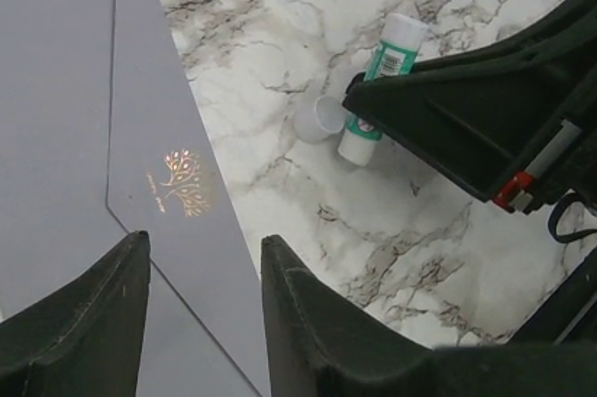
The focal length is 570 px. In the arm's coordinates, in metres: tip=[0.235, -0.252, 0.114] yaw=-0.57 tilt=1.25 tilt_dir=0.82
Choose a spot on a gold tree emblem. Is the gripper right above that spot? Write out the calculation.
Gold tree emblem: at (190, 183)
Spot straight below the gripper: (99, 291)
Offset right in the image: about 0.038 m
Offset up in the image: about 0.052 m
Image right, in the arm's axes = (cos(yaw), sin(yaw)) = (cos(-0.57), sin(-0.57)) = (0.842, -0.540)
Image up, in the arm's axes = (-sin(yaw), cos(yaw)) = (0.540, 0.842)
Move = offset right * image right + offset up * image up = 0.038 * (0.842, -0.540) + 0.052 * (0.540, 0.842) = (0.060, 0.023) m
Goal = tip + move = (0.235, -0.252) + (0.060, 0.023) = (0.295, -0.229) m
Length of the move = sqrt(0.060^2 + 0.023^2) = 0.064 m
Lined up (within 0.02 m)? 0.064 >= 0.02, so no
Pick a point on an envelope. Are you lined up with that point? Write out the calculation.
Envelope: at (74, 129)
Spot straight below the gripper: (99, 291)
Offset right in the image: about -0.017 m
Offset up in the image: about 0.067 m
Image right, in the arm's axes = (cos(yaw), sin(yaw)) = (cos(-0.57), sin(-0.57)) = (0.842, -0.540)
Image up, in the arm's axes = (-sin(yaw), cos(yaw)) = (0.540, 0.842)
Move = offset right * image right + offset up * image up = -0.017 * (0.842, -0.540) + 0.067 * (0.540, 0.842) = (0.022, 0.066) m
Goal = tip + move = (0.235, -0.252) + (0.022, 0.066) = (0.257, -0.186) m
Length of the move = sqrt(0.022^2 + 0.066^2) = 0.070 m
Lined up (within 0.02 m)? 0.070 >= 0.02, so no
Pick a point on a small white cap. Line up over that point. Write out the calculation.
Small white cap: at (319, 118)
Spot straight below the gripper: (99, 291)
Offset right in the image: about 0.111 m
Offset up in the image: about 0.099 m
Image right, in the arm's axes = (cos(yaw), sin(yaw)) = (cos(-0.57), sin(-0.57)) = (0.842, -0.540)
Image up, in the arm's axes = (-sin(yaw), cos(yaw)) = (0.540, 0.842)
Move = offset right * image right + offset up * image up = 0.111 * (0.842, -0.540) + 0.099 * (0.540, 0.842) = (0.147, 0.023) m
Goal = tip + move = (0.235, -0.252) + (0.147, 0.023) = (0.382, -0.229) m
Length of the move = sqrt(0.147^2 + 0.023^2) = 0.149 m
Already lined up (within 0.02 m)? 0.149 >= 0.02, so no
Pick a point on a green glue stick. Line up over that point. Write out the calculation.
Green glue stick: at (403, 35)
Spot straight below the gripper: (99, 291)
Offset right in the image: about 0.116 m
Offset up in the image: about 0.117 m
Image right, in the arm's axes = (cos(yaw), sin(yaw)) = (cos(-0.57), sin(-0.57)) = (0.842, -0.540)
Image up, in the arm's axes = (-sin(yaw), cos(yaw)) = (0.540, 0.842)
Move = offset right * image right + offset up * image up = 0.116 * (0.842, -0.540) + 0.117 * (0.540, 0.842) = (0.161, 0.036) m
Goal = tip + move = (0.235, -0.252) + (0.161, 0.036) = (0.396, -0.216) m
Length of the move = sqrt(0.161^2 + 0.036^2) = 0.165 m
Already lined up (within 0.02 m)? 0.165 >= 0.02, so no
